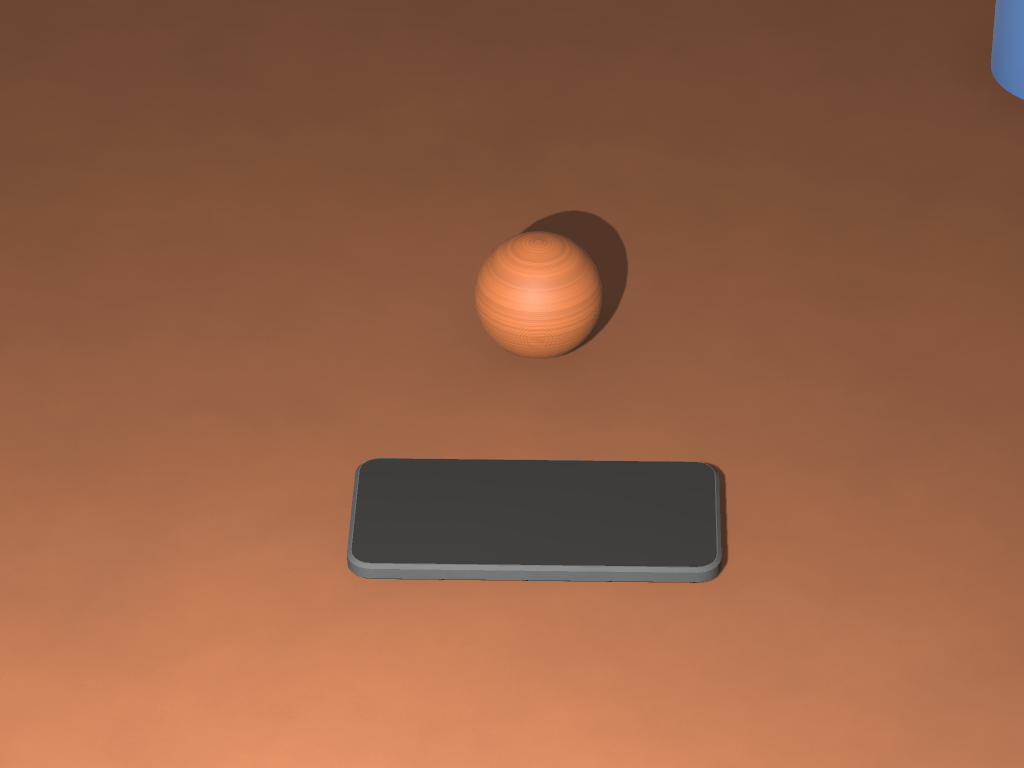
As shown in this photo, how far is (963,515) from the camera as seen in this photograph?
59.99 inches

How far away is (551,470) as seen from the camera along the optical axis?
153.7 cm

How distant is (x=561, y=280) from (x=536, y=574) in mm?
155

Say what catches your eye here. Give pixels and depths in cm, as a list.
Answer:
- phone (535, 520): 151.0 cm

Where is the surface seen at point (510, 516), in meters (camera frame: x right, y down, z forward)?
(-0.001, 0.055, 1.512)

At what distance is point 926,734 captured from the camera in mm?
1413

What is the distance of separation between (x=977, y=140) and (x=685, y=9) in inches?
7.35

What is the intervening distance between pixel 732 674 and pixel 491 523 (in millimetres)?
130

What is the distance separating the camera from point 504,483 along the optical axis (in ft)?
5.021

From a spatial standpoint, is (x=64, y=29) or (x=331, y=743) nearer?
(x=331, y=743)

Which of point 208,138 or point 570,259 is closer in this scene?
point 570,259

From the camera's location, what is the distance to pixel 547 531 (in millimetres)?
1504

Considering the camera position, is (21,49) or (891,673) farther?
(21,49)

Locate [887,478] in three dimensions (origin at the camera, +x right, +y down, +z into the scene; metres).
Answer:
(0.160, 0.040, 1.545)

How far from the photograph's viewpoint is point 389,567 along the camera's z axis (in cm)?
148.7

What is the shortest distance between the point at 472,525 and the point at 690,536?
91 mm

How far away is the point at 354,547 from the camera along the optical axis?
58.91 inches

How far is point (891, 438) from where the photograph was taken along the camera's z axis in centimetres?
156.8
